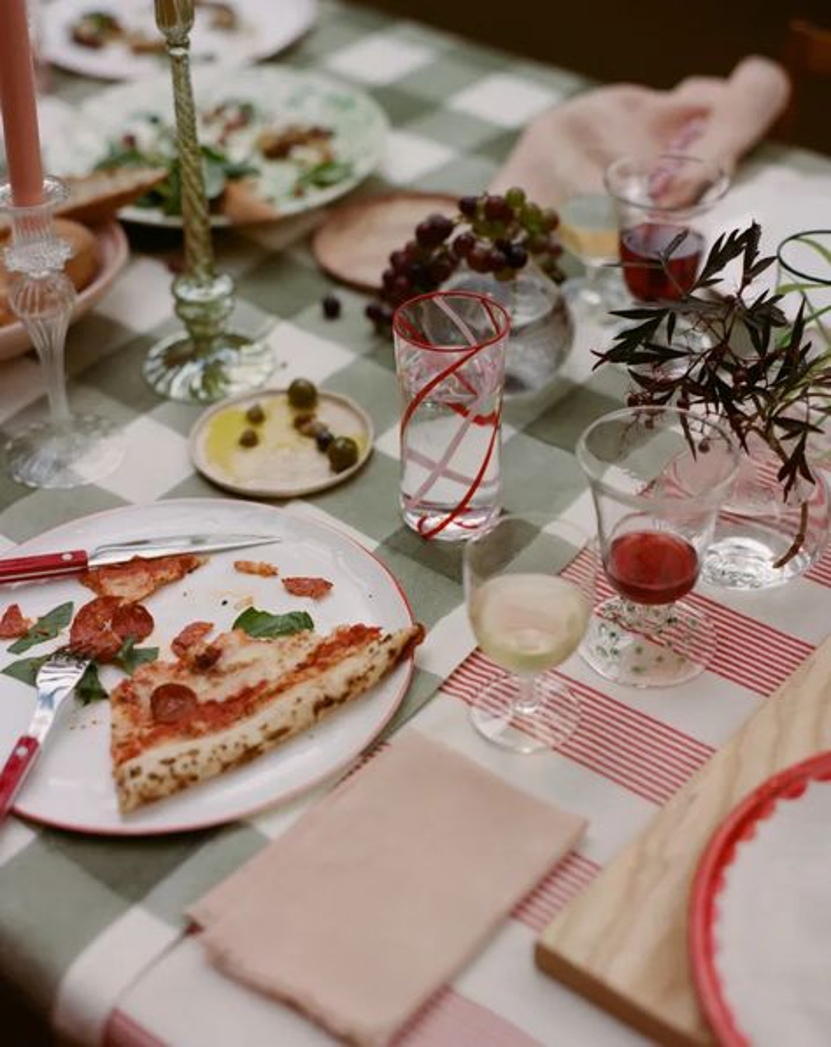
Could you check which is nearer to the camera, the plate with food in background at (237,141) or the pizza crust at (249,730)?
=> the pizza crust
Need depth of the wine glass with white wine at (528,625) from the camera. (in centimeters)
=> 101.0 cm
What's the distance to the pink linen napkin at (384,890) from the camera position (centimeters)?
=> 92.9 cm
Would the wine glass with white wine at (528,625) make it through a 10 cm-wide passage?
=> yep
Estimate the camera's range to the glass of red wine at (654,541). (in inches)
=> 41.3 in
